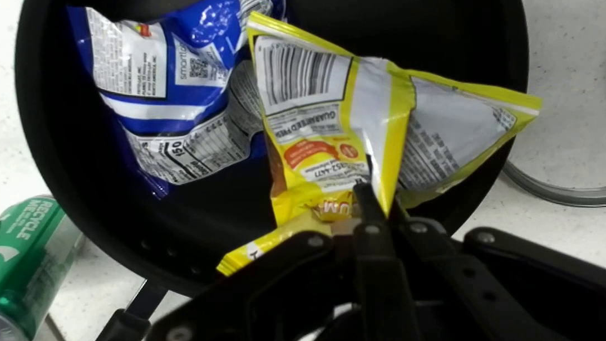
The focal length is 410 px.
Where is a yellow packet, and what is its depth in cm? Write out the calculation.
Pixel: (338, 96)
Endpoints: (264, 121), (414, 100)
Apparent size = √((414 - 264)² + (121 - 100)²) = 151 px
Real size ≈ 6.0 cm
Distance = focal length × real size / apparent size = 410 × 6.0 / 151 = 16.3 cm
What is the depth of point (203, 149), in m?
0.231
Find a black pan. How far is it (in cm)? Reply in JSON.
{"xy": [437, 21], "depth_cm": 26.2}
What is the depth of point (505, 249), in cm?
11.3
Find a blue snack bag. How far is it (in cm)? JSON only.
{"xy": [170, 70], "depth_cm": 21.6}
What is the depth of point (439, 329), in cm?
8.7
